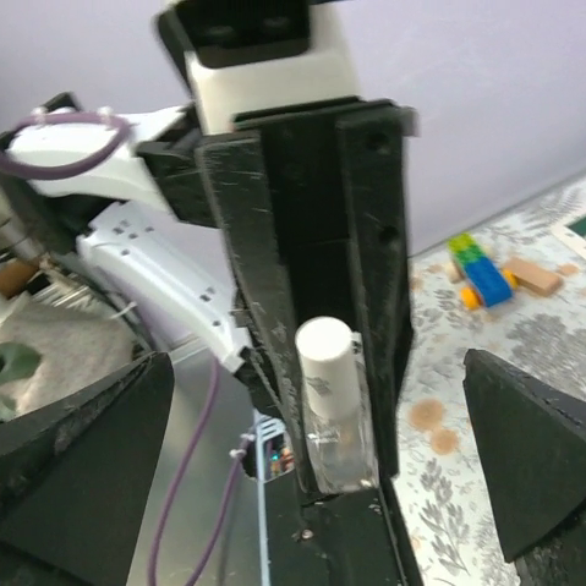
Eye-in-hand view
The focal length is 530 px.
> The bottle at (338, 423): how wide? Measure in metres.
0.019
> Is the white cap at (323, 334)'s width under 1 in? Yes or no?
Yes
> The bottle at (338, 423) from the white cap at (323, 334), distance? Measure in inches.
1.2
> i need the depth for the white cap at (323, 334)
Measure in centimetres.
14.6
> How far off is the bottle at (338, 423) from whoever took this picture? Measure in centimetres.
16.1
